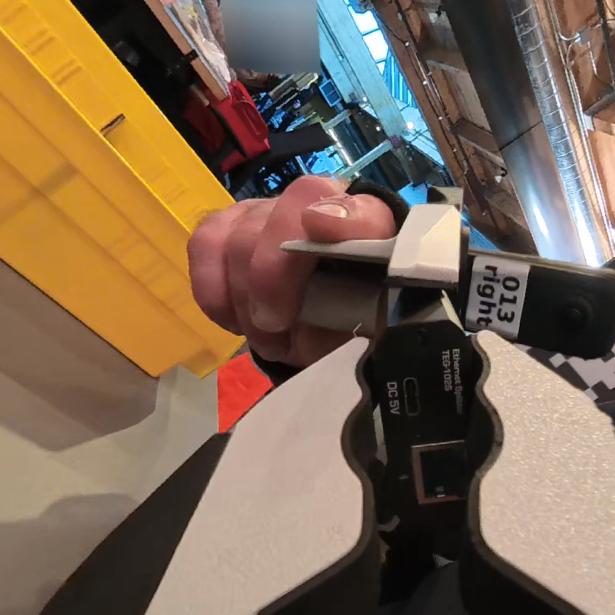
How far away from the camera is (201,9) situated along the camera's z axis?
2034mm

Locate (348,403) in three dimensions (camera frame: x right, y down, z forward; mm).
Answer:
(9, 20, 98)

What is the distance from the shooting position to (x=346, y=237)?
6.83 inches

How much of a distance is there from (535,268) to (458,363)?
153mm

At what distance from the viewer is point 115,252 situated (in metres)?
0.362

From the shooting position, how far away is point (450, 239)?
13.9cm

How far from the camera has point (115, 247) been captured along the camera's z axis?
361mm

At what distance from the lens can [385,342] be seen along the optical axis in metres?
0.113

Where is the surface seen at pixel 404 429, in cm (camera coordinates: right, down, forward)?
(2.4, 3.0, 11.6)

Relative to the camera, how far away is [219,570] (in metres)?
0.068

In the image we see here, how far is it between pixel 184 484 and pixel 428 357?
0.186ft

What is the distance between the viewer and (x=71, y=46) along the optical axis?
49.7 cm
